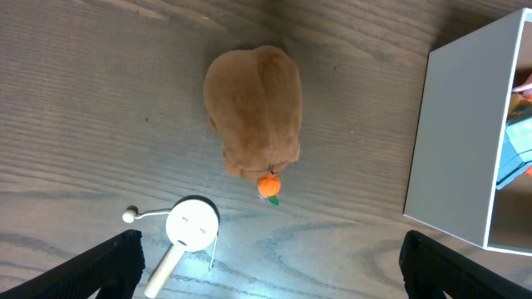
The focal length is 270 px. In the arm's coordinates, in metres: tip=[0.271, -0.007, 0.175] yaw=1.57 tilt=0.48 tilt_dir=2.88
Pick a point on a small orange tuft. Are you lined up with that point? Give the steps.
Small orange tuft: at (270, 182)
Going straight down, the gripper lands at: (243, 184)
Error right in the picture ≈ 0.022 m
Error up in the picture ≈ 0.007 m
Picture right, in the arm's axes = (cos(yaw), sin(yaw)) = (cos(1.57), sin(1.57)) = (0.001, 1.000)
Picture up, in the arm's axes = (-sin(yaw), cos(yaw)) = (-1.000, 0.001)
Move = error right × picture right + error up × picture up = 0.022 × (0.001, 1.000) + 0.007 × (-1.000, 0.001) = (-0.007, 0.022) m
Target = tip + move = (0.271, -0.007) + (-0.007, 0.022) = (0.264, 0.015) m
Length of the move = √((-0.007)² + 0.022²) = 0.023 m
Lined up (within 0.02 m)? 0.023 ≥ 0.02, so no
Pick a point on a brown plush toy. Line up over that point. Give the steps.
Brown plush toy: at (252, 88)
Going straight down, the gripper lands at: (243, 184)
Error right in the picture ≈ 0.002 m
Error up in the picture ≈ 0.079 m
Picture right, in the arm's axes = (cos(yaw), sin(yaw)) = (cos(1.57), sin(1.57)) = (0.001, 1.000)
Picture up, in the arm's axes = (-sin(yaw), cos(yaw)) = (-1.000, 0.001)
Move = error right × picture right + error up × picture up = 0.002 × (0.001, 1.000) + 0.079 × (-1.000, 0.001) = (-0.079, 0.002) m
Target = tip + move = (0.271, -0.007) + (-0.079, 0.002) = (0.192, -0.005) m
Length of the move = √((-0.079)² + 0.002²) = 0.079 m
Already lined up (within 0.02 m)? 0.079 ≥ 0.02, so no
